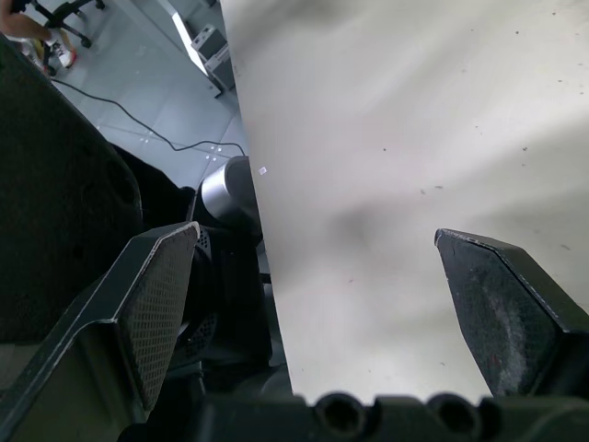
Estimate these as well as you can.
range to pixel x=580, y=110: 140 mm
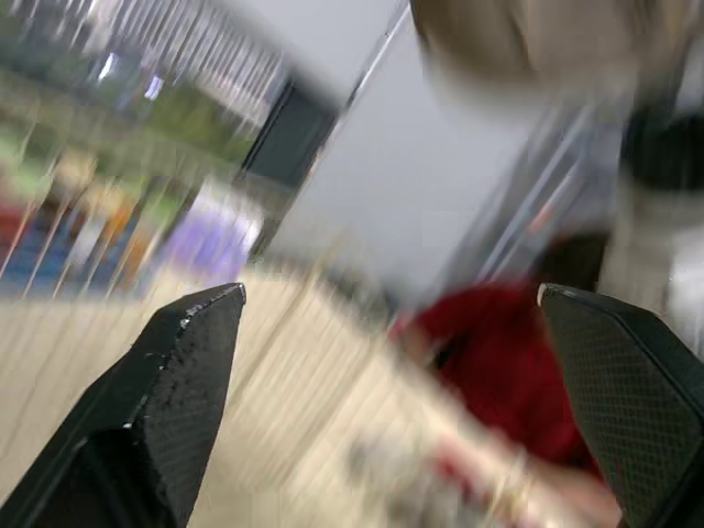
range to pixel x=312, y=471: 401 mm
